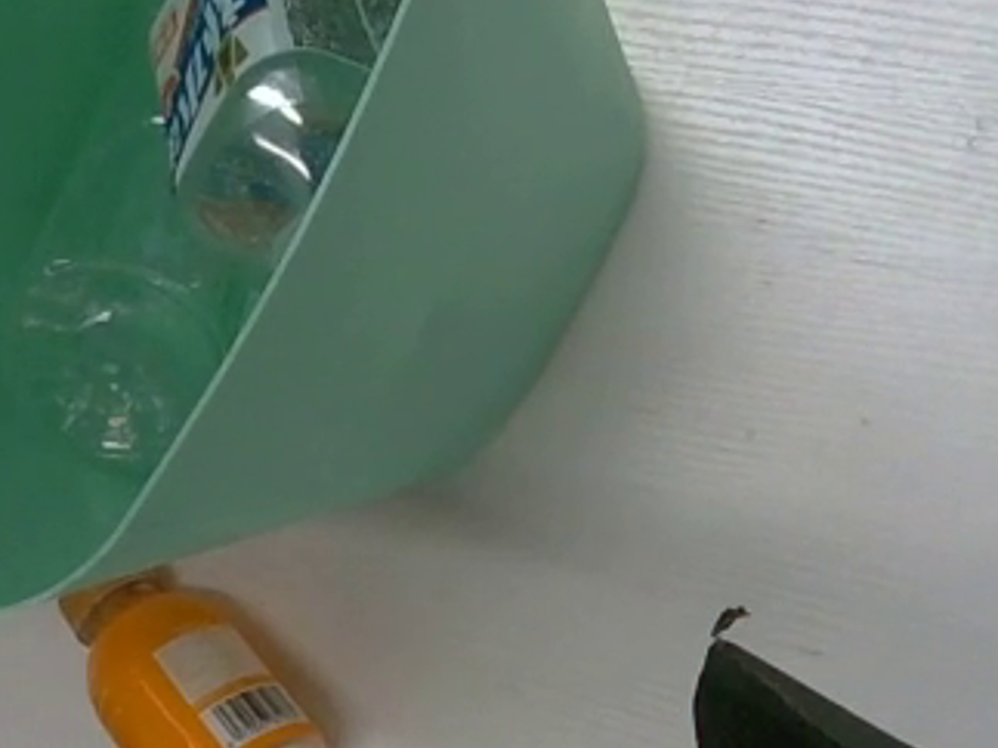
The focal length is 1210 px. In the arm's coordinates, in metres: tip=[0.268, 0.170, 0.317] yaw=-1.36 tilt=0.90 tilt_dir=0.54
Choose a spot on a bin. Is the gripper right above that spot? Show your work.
Bin: pixel (446, 168)
Spot straight below the gripper: (681, 531)
Offset right in the image: about -0.018 m
Offset up in the image: about 0.082 m
Image right, in the arm's axes = (cos(yaw), sin(yaw)) = (cos(-1.36), sin(-1.36)) = (0.209, -0.978)
Image up, in the arm's axes = (-sin(yaw), cos(yaw)) = (0.978, 0.209)
Move = offset right * image right + offset up * image up = -0.018 * (0.209, -0.978) + 0.082 * (0.978, 0.209) = (0.076, 0.035) m
Goal = tip + move = (0.268, 0.170) + (0.076, 0.035) = (0.344, 0.205) m
Length of the move = sqrt(0.076^2 + 0.035^2) = 0.084 m
Lined up (within 0.02 m)? 0.084 >= 0.02, so no
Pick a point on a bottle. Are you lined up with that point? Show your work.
Bottle: pixel (245, 60)
Spot straight below the gripper: (681, 531)
Offset right in the image: about -0.084 m
Offset up in the image: about 0.122 m
Image right, in the arm's axes = (cos(yaw), sin(yaw)) = (cos(-1.36), sin(-1.36)) = (0.209, -0.978)
Image up, in the arm's axes = (-sin(yaw), cos(yaw)) = (0.978, 0.209)
Move = offset right * image right + offset up * image up = -0.084 * (0.209, -0.978) + 0.122 * (0.978, 0.209) = (0.102, 0.108) m
Goal = tip + move = (0.268, 0.170) + (0.102, 0.108) = (0.370, 0.278) m
Length of the move = sqrt(0.102^2 + 0.108^2) = 0.149 m
Lined up (within 0.02 m)? 0.149 >= 0.02, so no
